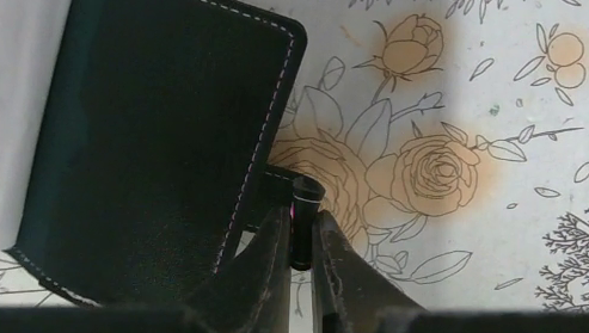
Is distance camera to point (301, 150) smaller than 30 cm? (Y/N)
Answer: Y
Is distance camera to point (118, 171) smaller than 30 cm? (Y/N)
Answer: Y
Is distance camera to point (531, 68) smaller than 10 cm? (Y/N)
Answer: N
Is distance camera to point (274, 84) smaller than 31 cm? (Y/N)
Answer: Y
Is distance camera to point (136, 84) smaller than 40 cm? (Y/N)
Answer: Y
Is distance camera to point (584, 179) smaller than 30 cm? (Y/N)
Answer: Y
